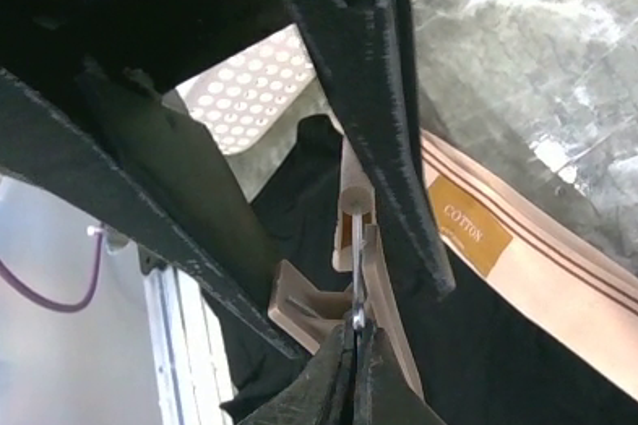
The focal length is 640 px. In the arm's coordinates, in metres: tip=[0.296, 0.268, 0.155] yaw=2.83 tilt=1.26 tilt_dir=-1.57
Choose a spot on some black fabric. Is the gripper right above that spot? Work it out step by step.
Black fabric: at (505, 385)
Spot straight below the gripper: (616, 374)
Error right in the picture ≈ -0.052 m
Error up in the picture ≈ -0.002 m
Picture right, in the arm's axes = (cos(yaw), sin(yaw)) = (cos(2.83), sin(2.83)) = (-0.952, 0.307)
Picture up, in the arm's axes = (-sin(yaw), cos(yaw)) = (-0.307, -0.952)
Move = error right × picture right + error up × picture up = -0.052 × (-0.952, 0.307) + (-0.002) × (-0.307, -0.952) = (0.050, -0.014) m
New position = tip + move = (0.296, 0.268) + (0.050, -0.014) = (0.346, 0.254) m
Distance to move = √(0.050² + (-0.014)²) = 0.052 m
Lined up (within 0.02 m)? 0.052 ≥ 0.02, so no
